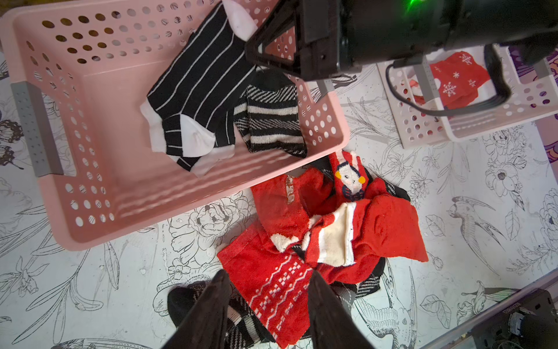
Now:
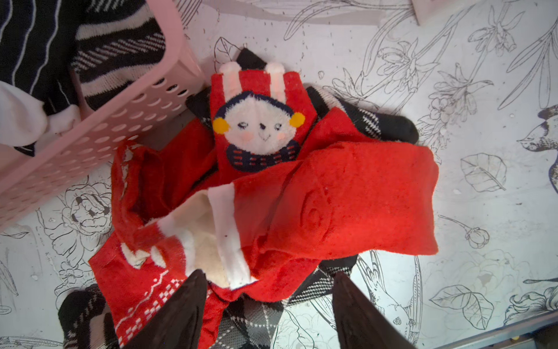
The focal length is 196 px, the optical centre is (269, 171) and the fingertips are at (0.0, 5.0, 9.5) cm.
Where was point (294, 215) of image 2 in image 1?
[372, 227]
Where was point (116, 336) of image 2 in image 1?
[252, 309]
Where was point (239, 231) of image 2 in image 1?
[353, 229]
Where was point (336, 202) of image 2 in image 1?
[388, 223]
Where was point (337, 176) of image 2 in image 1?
[387, 210]
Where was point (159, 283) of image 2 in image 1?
[278, 271]
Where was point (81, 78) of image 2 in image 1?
[252, 132]
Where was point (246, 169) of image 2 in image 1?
[349, 198]
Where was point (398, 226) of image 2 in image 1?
[411, 242]
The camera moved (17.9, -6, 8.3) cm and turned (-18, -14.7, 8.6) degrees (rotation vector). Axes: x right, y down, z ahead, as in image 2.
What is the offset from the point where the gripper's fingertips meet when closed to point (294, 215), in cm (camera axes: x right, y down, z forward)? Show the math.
In image 1: (372, 227)
Lens distortion: small
With the camera's turn undone = (372, 227) rotated by (18, 14.7, -8.6) degrees = (447, 146)
Shift in x = 447 - 294 = 153 px
Pixels from centre = 447 - 269 = 178 px
Depth = (focal length * move right - pixels from centre * move ahead) / shift = (196 * 17.9 - 178 * 8.3) / 153 = (3508.4 - 1477.4) / 153 = 2031 / 153 = 13.3 cm
Right of the camera: about 1.7 cm
Down from the camera: about 2.8 cm
From the fingertips = (right, down, depth) - fingertips = (1.7, 2.8, 13.3) - (0.0, 5.0, 9.5) = (1.7, -2.2, 3.8) cm
Between the fingers? no
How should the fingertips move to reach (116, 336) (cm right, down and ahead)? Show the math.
In image 1: (252, 309)
Lens distortion: small
With the camera's turn undone = (252, 309) rotated by (18, 14.7, -8.6) degrees = (316, 231)
Shift in x = 316 - 116 = 200 px
Pixels from centre = 316 - 269 = 47 px
Depth = (focal length * move right - pixels from centre * move ahead) / shift = (196 * 17.9 - 47 * 8.3) / 200 = (3508.4 - 390.1) / 200 = 3118.3 / 200 = 15.6 cm
Right of the camera: about -12.2 cm
Down from the camera: about 12.4 cm
From the fingertips = (right, down, depth) - fingertips = (-12.2, 12.4, 15.6) - (0.0, 5.0, 9.5) = (-12.2, 7.4, 6.1) cm
Between the fingers? no
